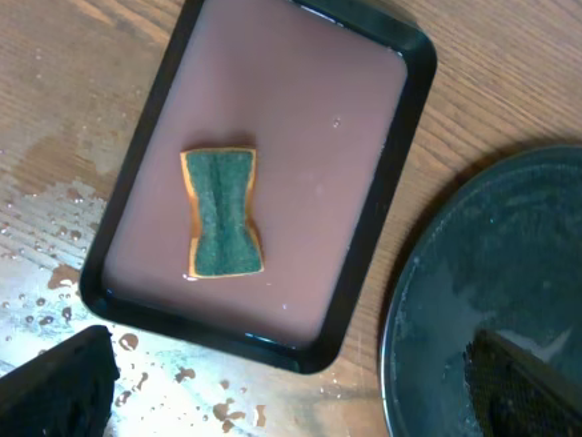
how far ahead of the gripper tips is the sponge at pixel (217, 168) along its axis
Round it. About 0.21 m, forward only.
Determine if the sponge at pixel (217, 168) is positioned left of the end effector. yep
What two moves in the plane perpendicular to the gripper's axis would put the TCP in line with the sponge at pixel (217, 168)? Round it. You'd move 0.05 m left and 0.04 m down.
